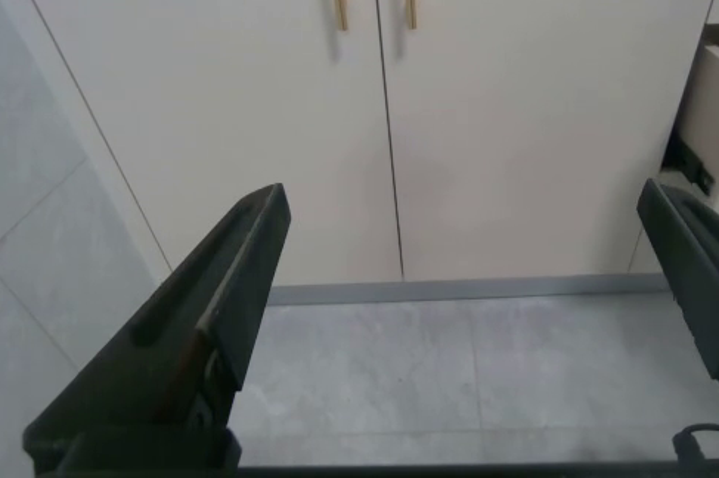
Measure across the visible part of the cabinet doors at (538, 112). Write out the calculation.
Real size ≈ 40.9 cm
Opposite edges: (389, 112), (673, 112)
Size in pixels = 673 − 389 = 284 px
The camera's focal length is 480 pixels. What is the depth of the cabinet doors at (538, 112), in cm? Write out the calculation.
Distance from the camera = focal length × real size / size in pixels = 480 × 40.9 / 284 = 69.1 cm
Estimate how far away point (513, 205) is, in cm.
78.3
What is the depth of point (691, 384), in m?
0.824
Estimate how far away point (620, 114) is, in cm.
68.3
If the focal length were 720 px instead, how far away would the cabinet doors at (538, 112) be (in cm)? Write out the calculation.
Distance from the camera = focal length × real size / size in pixels = 720 × 40.9 / 284 = 103.7 cm
